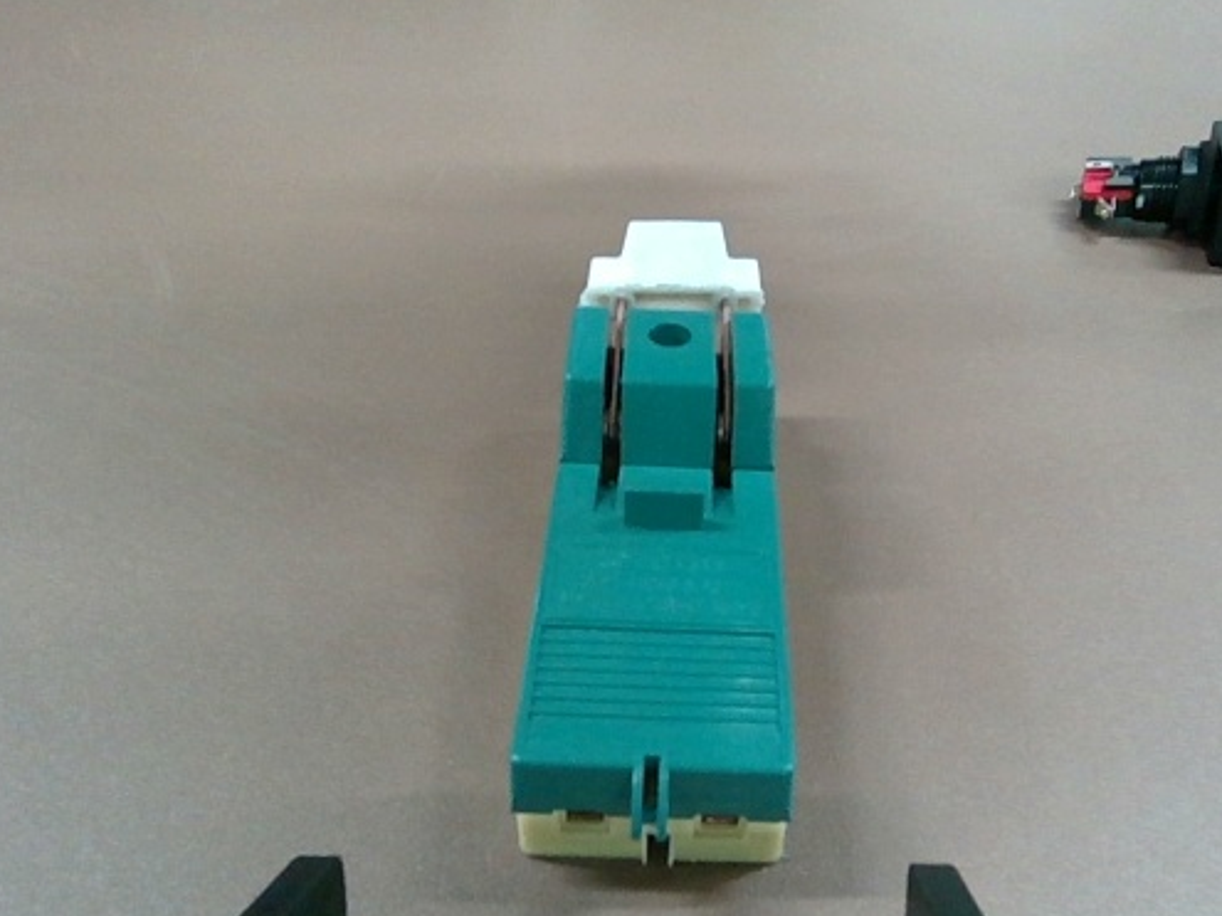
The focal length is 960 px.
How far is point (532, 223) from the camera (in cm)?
33.0
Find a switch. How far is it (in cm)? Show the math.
Location: (655, 623)
Opposite edges: (547, 535), (781, 548)
Size in pixels = √((781 - 547)² + (548 - 535)²) = 234 px
Physical size ≈ 4.3 cm
Depth = focal length × physical size / size in pixels = 960 × 4.3 / 234 = 17.6 cm
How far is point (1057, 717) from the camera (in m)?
0.188
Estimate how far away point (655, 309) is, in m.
0.199
